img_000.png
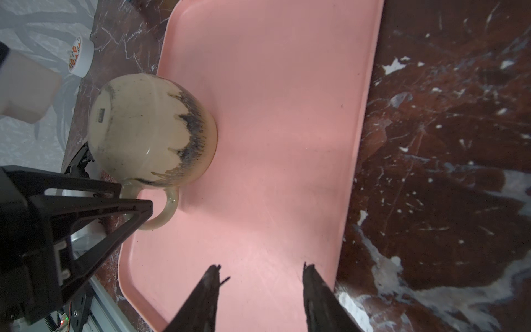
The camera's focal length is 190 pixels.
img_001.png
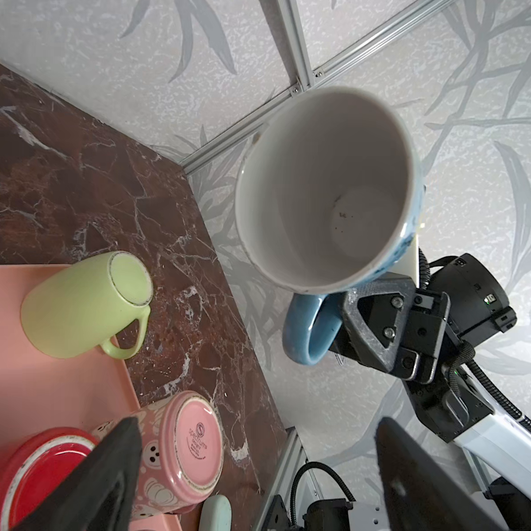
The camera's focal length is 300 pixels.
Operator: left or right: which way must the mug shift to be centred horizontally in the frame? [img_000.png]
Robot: right
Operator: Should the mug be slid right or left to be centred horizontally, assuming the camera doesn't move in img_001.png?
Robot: right
